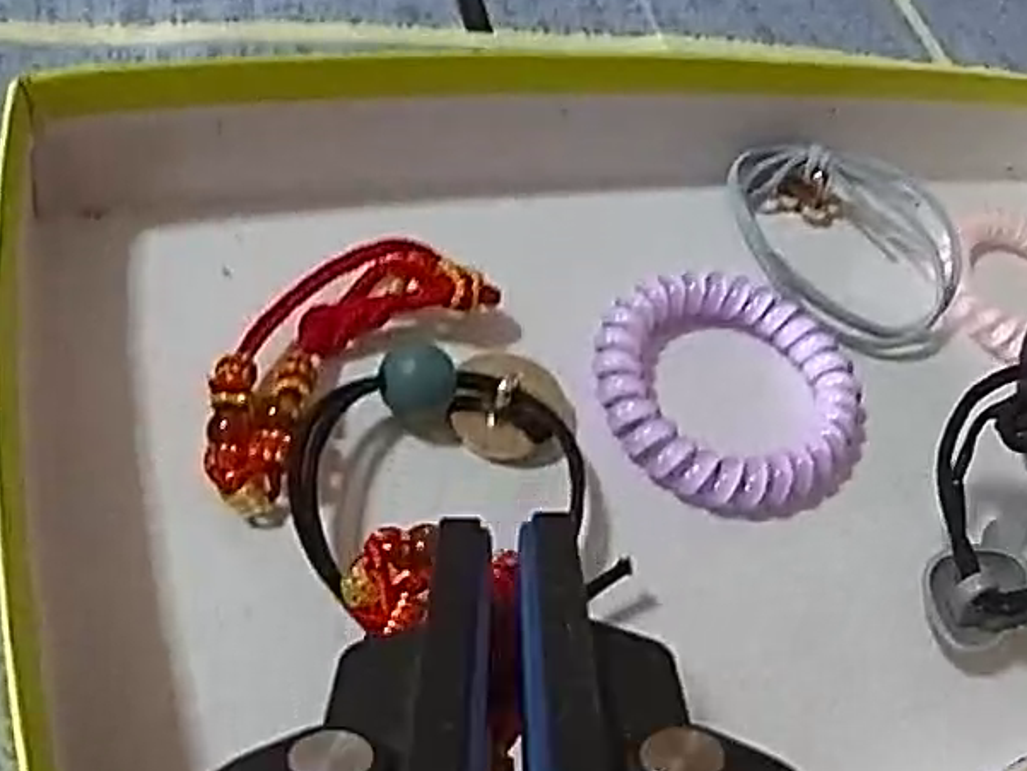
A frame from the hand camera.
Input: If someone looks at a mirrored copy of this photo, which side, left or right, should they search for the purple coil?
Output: Left.
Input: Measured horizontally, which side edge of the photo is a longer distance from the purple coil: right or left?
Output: Left.
